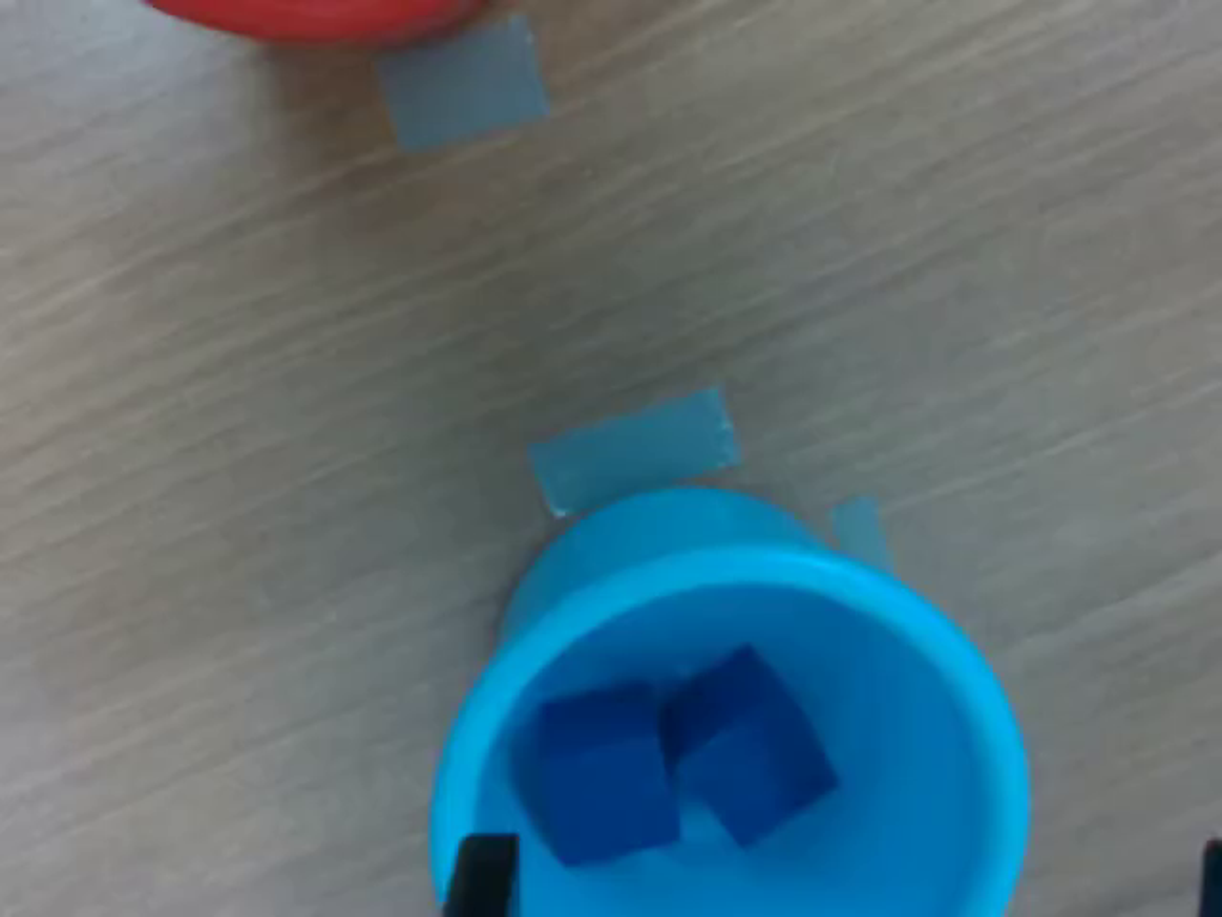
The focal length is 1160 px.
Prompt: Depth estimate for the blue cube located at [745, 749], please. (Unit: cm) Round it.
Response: About 24 centimeters.

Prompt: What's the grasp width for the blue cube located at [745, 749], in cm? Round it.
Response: About 3 centimeters.

